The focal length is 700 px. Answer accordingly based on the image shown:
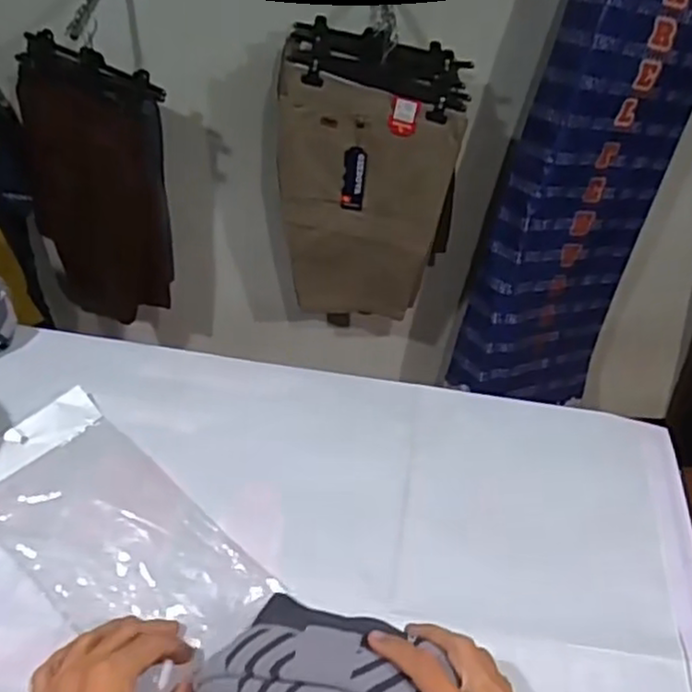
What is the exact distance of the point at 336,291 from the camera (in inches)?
62.17

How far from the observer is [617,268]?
1.684 m

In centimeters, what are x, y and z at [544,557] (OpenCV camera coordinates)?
(16.7, 17.8, 59.0)

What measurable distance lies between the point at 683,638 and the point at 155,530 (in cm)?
42.9

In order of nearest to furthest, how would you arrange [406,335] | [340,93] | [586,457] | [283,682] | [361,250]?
[283,682], [586,457], [340,93], [361,250], [406,335]

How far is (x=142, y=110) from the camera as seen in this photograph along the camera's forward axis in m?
1.280

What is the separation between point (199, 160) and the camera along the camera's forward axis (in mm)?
1647

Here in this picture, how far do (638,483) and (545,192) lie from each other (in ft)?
2.904

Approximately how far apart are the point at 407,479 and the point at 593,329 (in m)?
1.225

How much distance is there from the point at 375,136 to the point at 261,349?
715mm

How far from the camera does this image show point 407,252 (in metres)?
1.496

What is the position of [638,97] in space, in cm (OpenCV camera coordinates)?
(57.7, -49.0, 138.5)

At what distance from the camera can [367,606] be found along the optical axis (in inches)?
21.73

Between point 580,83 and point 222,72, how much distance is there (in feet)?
2.473

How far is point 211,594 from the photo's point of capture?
553mm

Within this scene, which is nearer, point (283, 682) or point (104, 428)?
point (283, 682)

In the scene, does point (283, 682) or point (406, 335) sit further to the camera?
point (406, 335)

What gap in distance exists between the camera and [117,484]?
0.624 m

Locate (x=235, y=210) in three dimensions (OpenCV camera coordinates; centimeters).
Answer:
(-26.8, -32.8, 170.7)

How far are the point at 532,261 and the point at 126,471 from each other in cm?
111.4

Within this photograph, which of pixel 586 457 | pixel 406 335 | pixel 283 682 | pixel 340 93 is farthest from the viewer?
pixel 406 335

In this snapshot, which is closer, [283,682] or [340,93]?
[283,682]

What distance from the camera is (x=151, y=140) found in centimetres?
133.1
